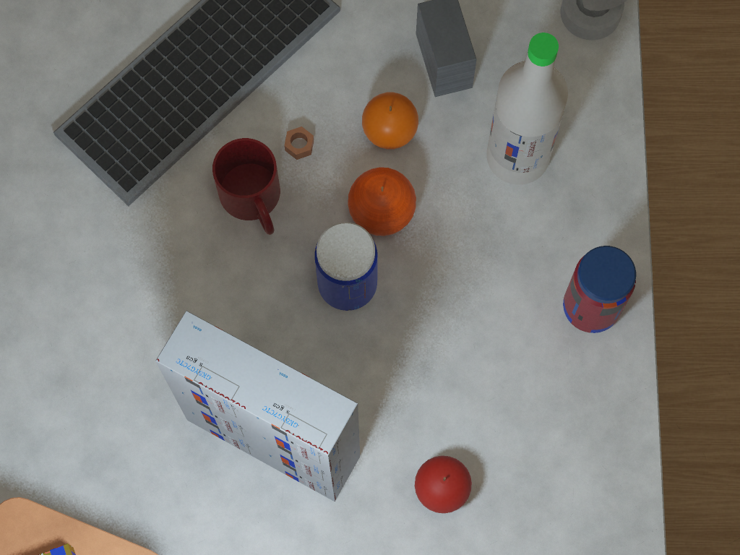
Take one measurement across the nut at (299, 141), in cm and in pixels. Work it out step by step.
Physical span ≈ 3.9 cm
Endpoints: (296, 158), (302, 127)
Span in pixels = sqrt((302 - 296)^2 + (158 - 127)^2) = 32 px
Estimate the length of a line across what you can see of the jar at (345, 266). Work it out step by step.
Physical span ≈ 6.7 cm
Endpoints: (316, 266), (376, 266)
Span in pixels = 376 - 316 = 60 px
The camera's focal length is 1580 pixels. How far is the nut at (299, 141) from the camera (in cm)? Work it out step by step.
Depth = focal length * physical span / span in pixels = 1580 * 3.9 / 32 = 192.6 cm
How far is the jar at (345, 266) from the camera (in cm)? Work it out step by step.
Depth = focal length * physical span / span in pixels = 1580 * 6.7 / 60 = 176.4 cm
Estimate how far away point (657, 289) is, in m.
2.75
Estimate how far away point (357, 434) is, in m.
1.66
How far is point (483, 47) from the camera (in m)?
1.94
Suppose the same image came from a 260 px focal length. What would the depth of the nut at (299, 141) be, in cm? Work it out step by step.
Depth = focal length * physical span / span in pixels = 260 * 3.9 / 32 = 31.7 cm
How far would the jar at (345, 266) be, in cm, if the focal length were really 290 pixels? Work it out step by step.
Depth = focal length * physical span / span in pixels = 290 * 6.7 / 60 = 32.4 cm
